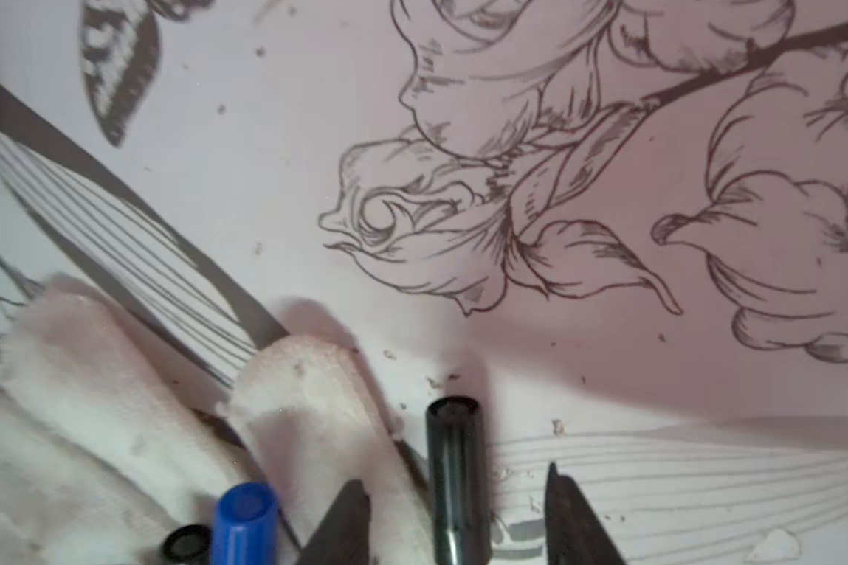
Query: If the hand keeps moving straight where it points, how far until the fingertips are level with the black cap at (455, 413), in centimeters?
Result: About 2.1 centimeters.
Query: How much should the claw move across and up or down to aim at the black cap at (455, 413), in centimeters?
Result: That's 0.1 centimeters to the left and 0.2 centimeters up.
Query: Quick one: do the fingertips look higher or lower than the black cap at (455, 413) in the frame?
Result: The fingertips are lower in the frame.
